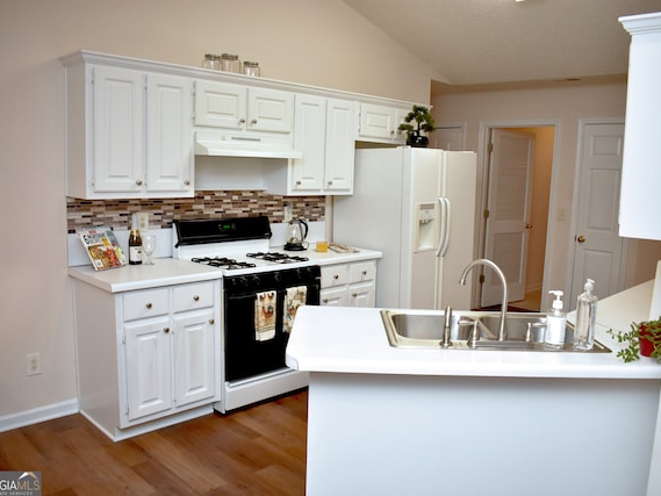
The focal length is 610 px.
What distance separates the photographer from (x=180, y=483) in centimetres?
298

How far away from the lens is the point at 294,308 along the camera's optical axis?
4023 mm

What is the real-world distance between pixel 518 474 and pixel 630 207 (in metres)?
1.08

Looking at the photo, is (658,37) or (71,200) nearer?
(658,37)

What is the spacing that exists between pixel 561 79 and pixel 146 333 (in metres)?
4.32

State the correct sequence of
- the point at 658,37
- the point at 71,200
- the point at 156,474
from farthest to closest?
the point at 71,200
the point at 156,474
the point at 658,37

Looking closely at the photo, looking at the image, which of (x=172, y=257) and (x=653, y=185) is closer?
(x=653, y=185)

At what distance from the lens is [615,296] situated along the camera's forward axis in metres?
3.48

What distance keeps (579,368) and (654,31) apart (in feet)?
3.93

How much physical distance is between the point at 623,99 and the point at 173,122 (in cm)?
409

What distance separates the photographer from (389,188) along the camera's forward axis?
467cm

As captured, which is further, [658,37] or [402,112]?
[402,112]

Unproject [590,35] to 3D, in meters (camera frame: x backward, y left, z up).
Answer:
(-4.69, -2.03, 1.65)

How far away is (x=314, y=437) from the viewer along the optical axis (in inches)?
88.9

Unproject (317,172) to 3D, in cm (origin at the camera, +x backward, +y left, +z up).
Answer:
(-453, 9, 56)

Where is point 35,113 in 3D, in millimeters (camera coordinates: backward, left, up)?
(-3448, 1665, 760)

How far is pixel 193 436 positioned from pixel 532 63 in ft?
13.6

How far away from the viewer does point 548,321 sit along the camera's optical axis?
232cm

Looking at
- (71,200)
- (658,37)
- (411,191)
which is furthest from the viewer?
(411,191)

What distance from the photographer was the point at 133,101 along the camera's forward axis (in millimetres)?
3464

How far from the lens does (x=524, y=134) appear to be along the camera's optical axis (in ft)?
22.7

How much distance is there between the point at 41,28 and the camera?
11.2 ft

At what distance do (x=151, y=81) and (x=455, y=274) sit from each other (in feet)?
9.31
